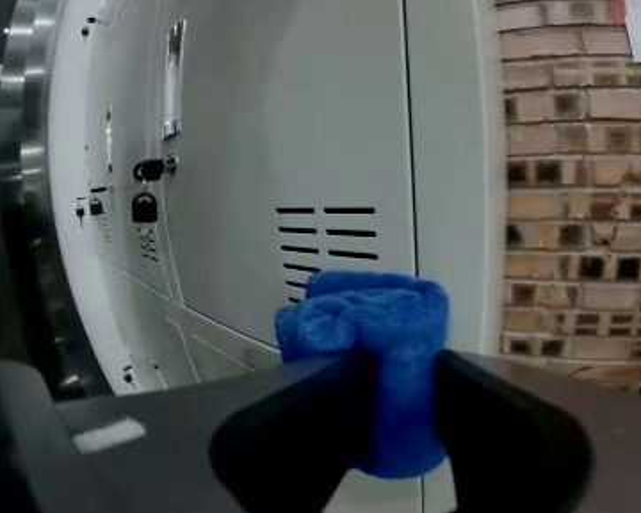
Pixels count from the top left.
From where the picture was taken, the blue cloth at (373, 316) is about one hundred six millimetres away.
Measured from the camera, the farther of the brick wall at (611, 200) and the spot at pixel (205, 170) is the brick wall at (611, 200).
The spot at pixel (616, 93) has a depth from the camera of two hundred twenty-one millimetres.
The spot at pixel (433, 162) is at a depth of ninety-five millimetres.
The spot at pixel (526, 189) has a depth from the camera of three hundred eighty-four millimetres.
